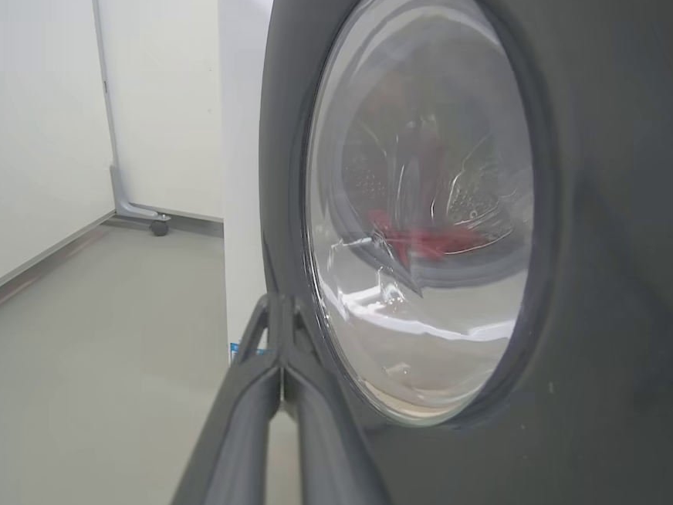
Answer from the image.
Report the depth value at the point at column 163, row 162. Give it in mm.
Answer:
1108 millimeters from the camera.
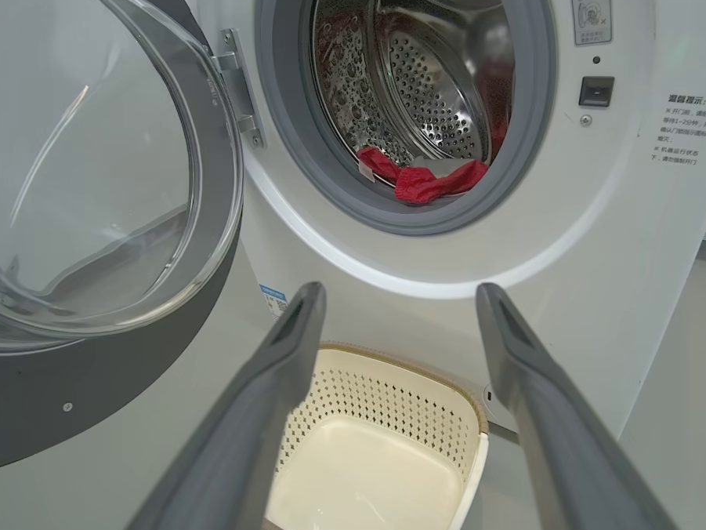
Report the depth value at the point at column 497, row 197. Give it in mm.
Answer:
356 millimeters from the camera.
